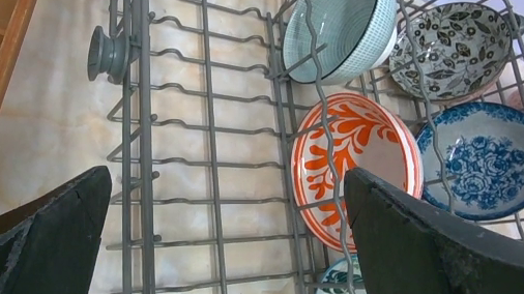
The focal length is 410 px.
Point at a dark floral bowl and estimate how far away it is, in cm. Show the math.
Pixel: (462, 39)
Edge pixels: (437, 101), (463, 3)
Size in the image = sqrt((463 - 437)**2 + (101 - 3)**2) = 101 px
Physical size ~ 11.0 cm
Depth = focal length * physical size / size in the image = 410 * 11.0 / 101 = 44.7 cm
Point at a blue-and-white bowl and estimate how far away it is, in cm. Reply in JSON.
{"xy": [494, 150], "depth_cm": 40.2}
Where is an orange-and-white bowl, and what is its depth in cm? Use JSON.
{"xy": [372, 140], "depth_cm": 31.9}
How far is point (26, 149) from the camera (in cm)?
25.5
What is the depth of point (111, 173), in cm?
27.6
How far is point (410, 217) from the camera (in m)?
0.10
